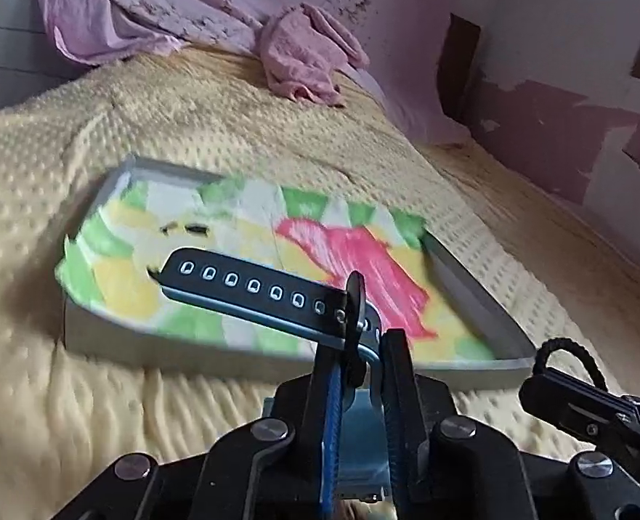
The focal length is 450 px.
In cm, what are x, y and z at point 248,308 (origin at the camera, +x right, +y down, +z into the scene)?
(-1.8, 1.2, 11.0)

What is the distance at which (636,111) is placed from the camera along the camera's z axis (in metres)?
1.045

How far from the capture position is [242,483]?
0.066m

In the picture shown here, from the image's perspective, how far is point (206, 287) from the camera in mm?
112

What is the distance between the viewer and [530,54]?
1.501 metres

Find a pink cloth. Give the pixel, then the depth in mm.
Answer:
[304,59], 1206 mm

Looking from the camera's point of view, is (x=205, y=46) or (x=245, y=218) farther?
(x=205, y=46)

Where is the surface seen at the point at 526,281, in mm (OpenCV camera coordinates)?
(273, 32, 552)

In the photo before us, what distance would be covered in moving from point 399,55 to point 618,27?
88.5 centimetres

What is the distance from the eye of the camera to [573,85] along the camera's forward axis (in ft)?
4.232

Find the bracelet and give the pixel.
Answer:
[574, 354]

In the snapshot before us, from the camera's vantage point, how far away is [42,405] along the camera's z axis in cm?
17.8

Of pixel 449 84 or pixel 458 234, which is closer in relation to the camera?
pixel 458 234

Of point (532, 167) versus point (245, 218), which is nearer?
point (245, 218)

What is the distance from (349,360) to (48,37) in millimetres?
1375

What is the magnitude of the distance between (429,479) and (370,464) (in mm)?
58

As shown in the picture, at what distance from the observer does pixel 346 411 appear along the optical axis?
0.117 meters

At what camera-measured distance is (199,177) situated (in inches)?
16.88

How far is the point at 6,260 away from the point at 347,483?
0.824 ft
